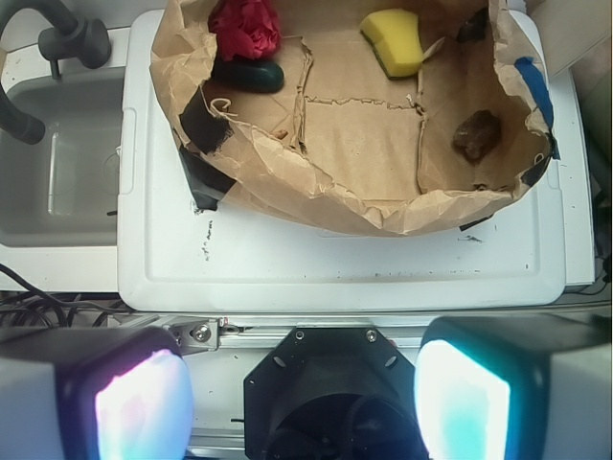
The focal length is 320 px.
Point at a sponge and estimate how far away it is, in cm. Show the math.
Location: (393, 40)
Edges: (373, 48), (419, 39)
Size in pixels = sqrt((419 - 373)^2 + (48 - 39)^2) = 47 px
Physical size: about 4.0 cm
Depth = focal length * physical size / size in pixels = 320 * 4.0 / 47 = 27.2 cm
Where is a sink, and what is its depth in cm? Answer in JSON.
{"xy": [58, 164], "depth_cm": 38.2}
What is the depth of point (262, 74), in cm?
27.0
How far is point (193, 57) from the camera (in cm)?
18.6
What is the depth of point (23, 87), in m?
0.328
